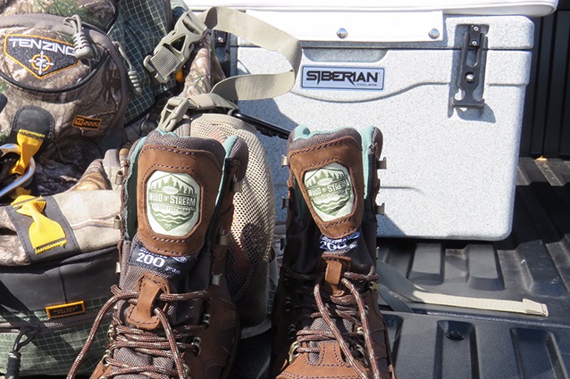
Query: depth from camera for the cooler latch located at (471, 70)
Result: Approximately 4.8 ft
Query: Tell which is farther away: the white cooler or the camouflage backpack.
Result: The white cooler
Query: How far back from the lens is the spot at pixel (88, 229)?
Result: Approximately 3.6 ft
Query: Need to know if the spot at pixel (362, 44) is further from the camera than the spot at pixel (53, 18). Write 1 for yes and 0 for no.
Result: 1
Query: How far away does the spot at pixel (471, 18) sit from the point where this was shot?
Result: Approximately 4.8 ft
